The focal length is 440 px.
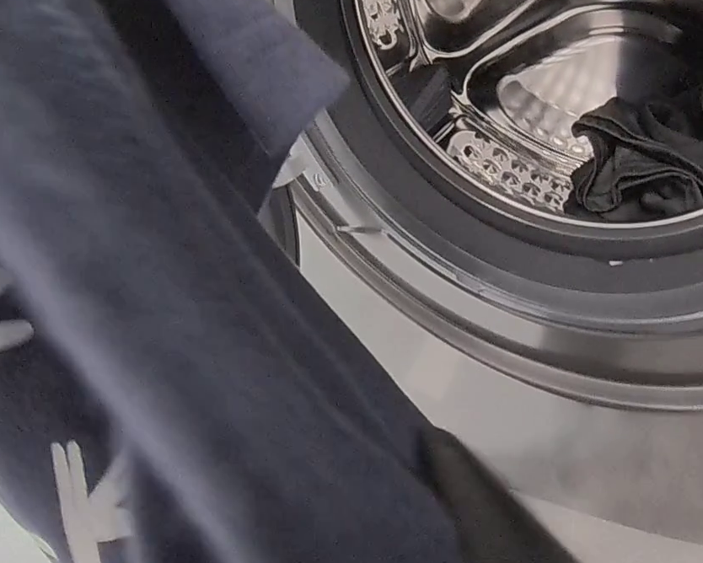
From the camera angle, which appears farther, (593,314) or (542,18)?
(542,18)

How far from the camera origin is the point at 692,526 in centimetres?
30.6

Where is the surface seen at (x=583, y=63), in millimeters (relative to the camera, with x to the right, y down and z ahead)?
(249, -221, 390)

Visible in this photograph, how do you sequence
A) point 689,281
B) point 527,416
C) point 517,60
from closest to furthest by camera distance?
point 689,281 < point 527,416 < point 517,60

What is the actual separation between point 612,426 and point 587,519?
7.60 inches

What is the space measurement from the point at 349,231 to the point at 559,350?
176mm

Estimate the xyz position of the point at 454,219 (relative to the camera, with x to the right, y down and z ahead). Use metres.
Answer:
(0.071, -0.042, 0.295)

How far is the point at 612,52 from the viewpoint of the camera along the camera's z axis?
361 millimetres

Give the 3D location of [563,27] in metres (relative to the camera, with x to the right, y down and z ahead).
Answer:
(0.223, -0.254, 0.374)

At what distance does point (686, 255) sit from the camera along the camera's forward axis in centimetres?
20.6

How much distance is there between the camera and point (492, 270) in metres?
0.274

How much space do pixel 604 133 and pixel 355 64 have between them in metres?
0.198

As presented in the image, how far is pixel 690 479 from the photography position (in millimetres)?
269

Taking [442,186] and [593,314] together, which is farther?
[442,186]

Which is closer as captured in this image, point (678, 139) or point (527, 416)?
point (678, 139)

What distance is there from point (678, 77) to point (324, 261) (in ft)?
1.241

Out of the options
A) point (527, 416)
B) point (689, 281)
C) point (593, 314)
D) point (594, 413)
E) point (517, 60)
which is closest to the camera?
point (689, 281)

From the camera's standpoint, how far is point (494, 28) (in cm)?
41.5

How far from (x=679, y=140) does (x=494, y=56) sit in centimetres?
25.7

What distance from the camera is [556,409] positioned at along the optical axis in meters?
0.315

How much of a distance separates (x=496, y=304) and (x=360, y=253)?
11.6 centimetres

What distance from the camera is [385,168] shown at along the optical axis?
0.945 ft

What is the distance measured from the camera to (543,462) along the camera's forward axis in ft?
1.261
